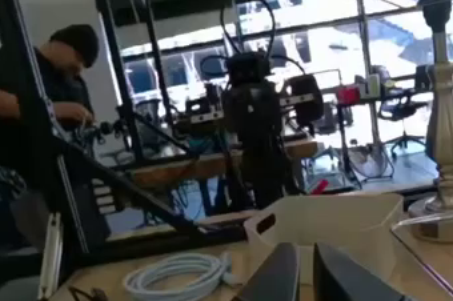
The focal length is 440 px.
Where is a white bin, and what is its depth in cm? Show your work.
Location: (352, 216)
Edges: (248, 241), (393, 238)
Size in pixels = sqrt((393 - 248)^2 + (241 - 238)^2) = 145 px
Real size ≈ 19.4 cm
Depth = focal length * real size / size in pixels = 440 * 19.4 / 145 = 58.9 cm
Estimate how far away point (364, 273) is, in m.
0.086
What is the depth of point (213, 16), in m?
4.757
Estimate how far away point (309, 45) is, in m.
4.611
